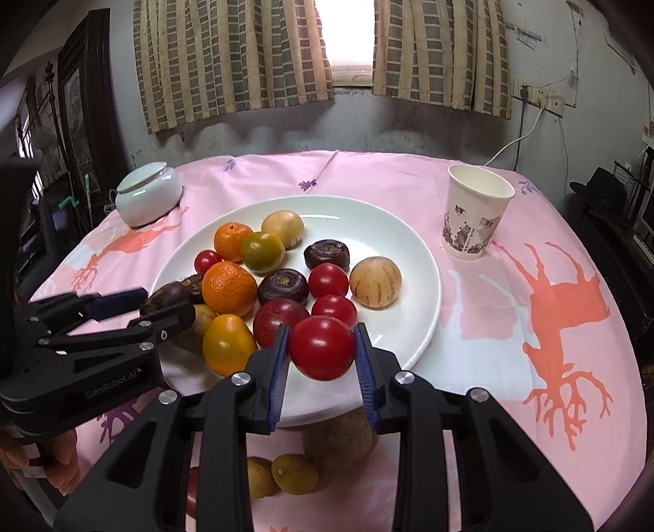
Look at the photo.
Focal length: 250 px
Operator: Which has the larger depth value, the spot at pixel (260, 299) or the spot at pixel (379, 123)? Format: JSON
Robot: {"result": "spot at pixel (379, 123)"}
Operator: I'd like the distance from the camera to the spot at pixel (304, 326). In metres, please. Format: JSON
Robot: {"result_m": 0.108}
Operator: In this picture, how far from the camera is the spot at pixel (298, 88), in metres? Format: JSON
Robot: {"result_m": 0.676}
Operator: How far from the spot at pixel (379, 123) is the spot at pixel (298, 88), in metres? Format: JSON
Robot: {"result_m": 0.320}
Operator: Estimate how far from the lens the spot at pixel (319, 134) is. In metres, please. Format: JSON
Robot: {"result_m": 0.881}
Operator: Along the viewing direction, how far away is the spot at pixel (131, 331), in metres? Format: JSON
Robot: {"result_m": 0.094}
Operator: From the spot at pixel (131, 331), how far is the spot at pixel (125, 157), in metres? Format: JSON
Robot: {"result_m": 1.675}
